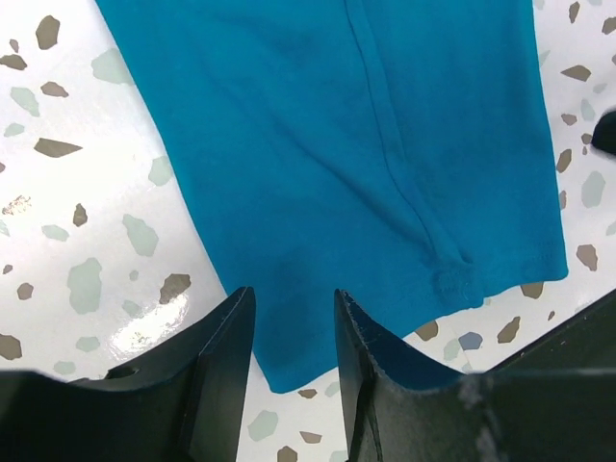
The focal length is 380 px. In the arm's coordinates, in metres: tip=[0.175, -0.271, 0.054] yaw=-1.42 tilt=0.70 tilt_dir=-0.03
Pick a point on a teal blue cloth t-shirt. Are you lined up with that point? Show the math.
Teal blue cloth t-shirt: at (358, 144)
Spot straight below the gripper: (284, 269)
Error right in the picture ≈ 0.037 m
Error up in the picture ≈ 0.062 m
Picture right, in the arm's axes = (cos(yaw), sin(yaw)) = (cos(-1.42), sin(-1.42)) = (0.150, -0.989)
Picture up, in the arm's axes = (-sin(yaw), cos(yaw)) = (0.989, 0.150)
Move = error right × picture right + error up × picture up = 0.037 × (0.150, -0.989) + 0.062 × (0.989, 0.150) = (0.067, -0.027) m
New position = tip + move = (0.175, -0.271) + (0.067, -0.027) = (0.242, -0.298) m
Distance to move = √(0.067² + (-0.027)²) = 0.072 m
Lined up (within 0.02 m)? 0.072 ≥ 0.02, so no
